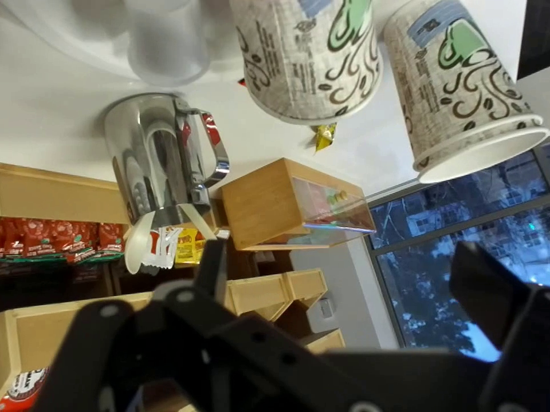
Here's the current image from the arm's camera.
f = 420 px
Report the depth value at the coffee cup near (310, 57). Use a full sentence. The distance from the camera to the coffee cup near (310, 57) is 20.4 centimeters.
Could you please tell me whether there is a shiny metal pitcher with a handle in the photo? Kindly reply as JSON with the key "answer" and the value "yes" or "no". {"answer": "yes"}
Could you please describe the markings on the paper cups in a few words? Brown swirls and a green cup design
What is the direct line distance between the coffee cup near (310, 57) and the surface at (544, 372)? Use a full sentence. The 3D distance between the coffee cup near (310, 57) and the surface at (544, 372) comes to 16.3 centimeters.
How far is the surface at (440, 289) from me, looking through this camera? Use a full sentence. Judging by eye, the surface at (440, 289) is 305.5 centimeters from the camera.
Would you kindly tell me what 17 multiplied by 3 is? Fifty-one (51)
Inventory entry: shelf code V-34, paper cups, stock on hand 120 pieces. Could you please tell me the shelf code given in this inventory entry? The shelf code is V-34.
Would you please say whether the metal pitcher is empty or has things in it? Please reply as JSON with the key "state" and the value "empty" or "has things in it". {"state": "has things in it"}
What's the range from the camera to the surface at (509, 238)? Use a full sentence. Looking through the camera, the surface at (509, 238) is about 290.0 centimeters away.
